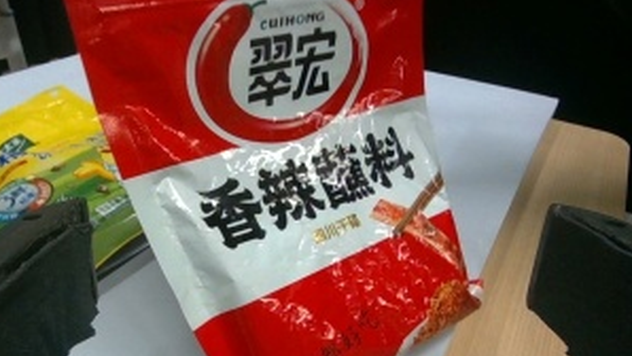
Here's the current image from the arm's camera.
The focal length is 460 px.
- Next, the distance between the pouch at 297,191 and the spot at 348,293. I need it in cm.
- approximately 4.7 cm
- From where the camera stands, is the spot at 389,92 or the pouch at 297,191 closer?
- the pouch at 297,191
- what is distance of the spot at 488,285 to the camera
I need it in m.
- approximately 0.288 m
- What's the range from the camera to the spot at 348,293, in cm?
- approximately 18.9 cm
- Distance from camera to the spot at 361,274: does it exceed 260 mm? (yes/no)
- no
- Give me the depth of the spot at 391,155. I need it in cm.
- approximately 22.1 cm
